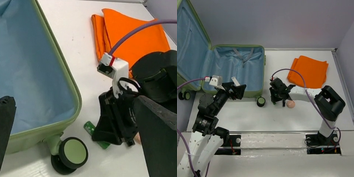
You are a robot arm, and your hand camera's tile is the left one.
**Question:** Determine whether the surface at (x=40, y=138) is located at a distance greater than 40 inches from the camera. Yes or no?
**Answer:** no

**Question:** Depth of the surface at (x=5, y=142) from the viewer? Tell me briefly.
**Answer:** Somewhere near 5.3 inches.

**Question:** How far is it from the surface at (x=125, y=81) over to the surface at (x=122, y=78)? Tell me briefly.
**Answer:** Looks like 0.3 inches.

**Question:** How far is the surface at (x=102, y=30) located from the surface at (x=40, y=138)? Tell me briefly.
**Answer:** I'd say 17.3 inches.

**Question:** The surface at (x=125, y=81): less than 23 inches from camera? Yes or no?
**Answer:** yes

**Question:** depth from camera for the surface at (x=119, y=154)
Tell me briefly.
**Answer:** About 19.2 inches from the camera.

